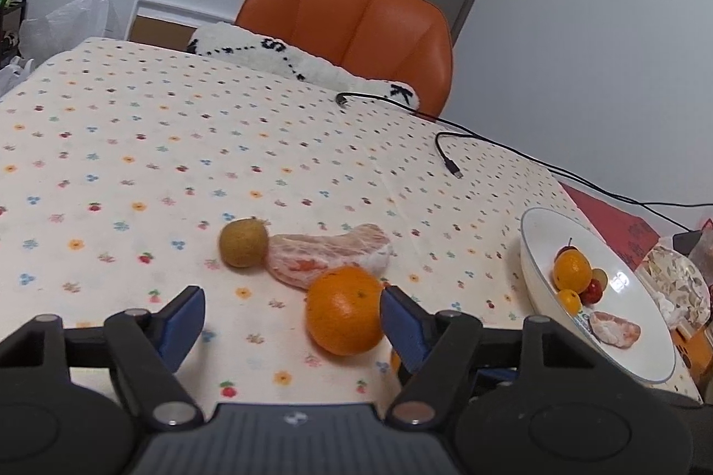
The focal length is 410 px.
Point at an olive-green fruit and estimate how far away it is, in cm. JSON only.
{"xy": [242, 240], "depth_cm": 20.0}
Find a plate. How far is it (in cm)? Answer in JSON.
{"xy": [546, 230], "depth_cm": 32.7}
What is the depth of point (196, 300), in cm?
13.6
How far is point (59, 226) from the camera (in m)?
0.186
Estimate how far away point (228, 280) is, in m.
0.202
